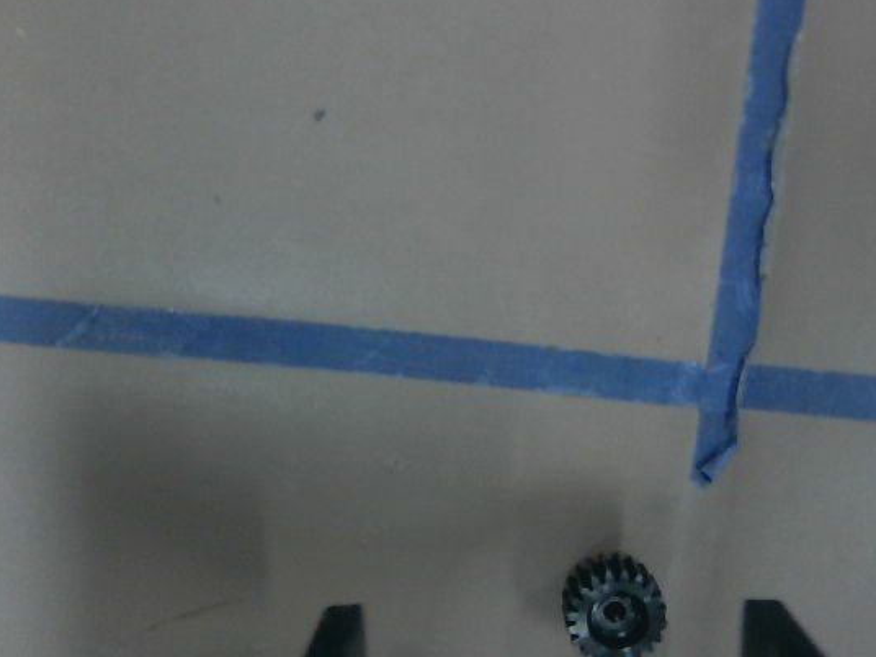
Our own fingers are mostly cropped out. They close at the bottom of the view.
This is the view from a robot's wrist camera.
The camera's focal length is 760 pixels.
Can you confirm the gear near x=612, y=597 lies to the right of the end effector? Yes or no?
Yes
